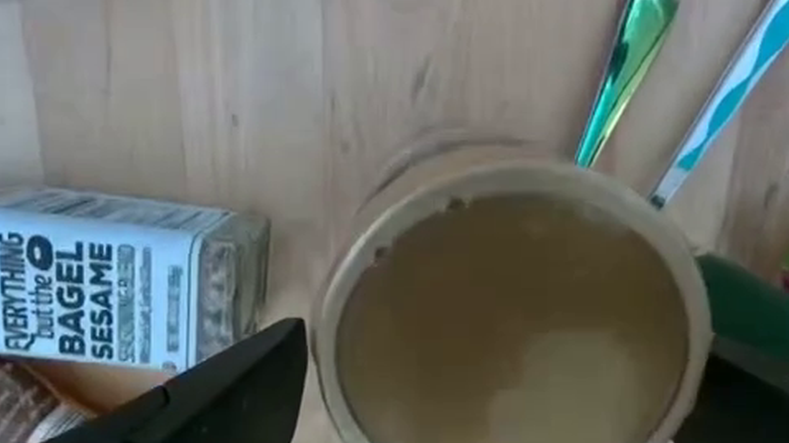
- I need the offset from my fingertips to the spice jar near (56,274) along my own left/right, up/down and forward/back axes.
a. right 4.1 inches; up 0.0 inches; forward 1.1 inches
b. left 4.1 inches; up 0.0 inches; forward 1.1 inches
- b
